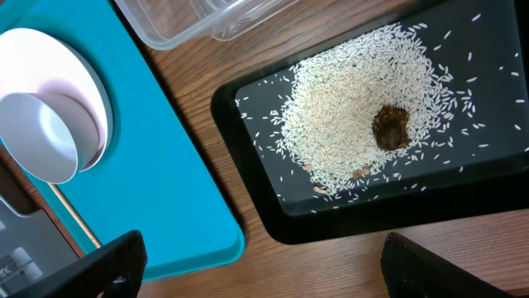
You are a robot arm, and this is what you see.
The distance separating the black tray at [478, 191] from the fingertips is 26.1 centimetres.
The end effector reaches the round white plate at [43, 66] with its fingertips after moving 28.3 centimetres to the left, 2.4 centimetres up and 28.0 centimetres forward.
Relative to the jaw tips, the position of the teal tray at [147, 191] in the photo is higher.
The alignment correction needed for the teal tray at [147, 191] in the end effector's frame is 16.5 centimetres to the left and 14.3 centimetres down.
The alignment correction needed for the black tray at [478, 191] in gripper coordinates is 20.6 centimetres to the right and 7.2 centimetres down.
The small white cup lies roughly 41.8 centimetres from the fingertips.
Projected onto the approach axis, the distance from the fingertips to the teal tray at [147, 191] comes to 24.7 centimetres.
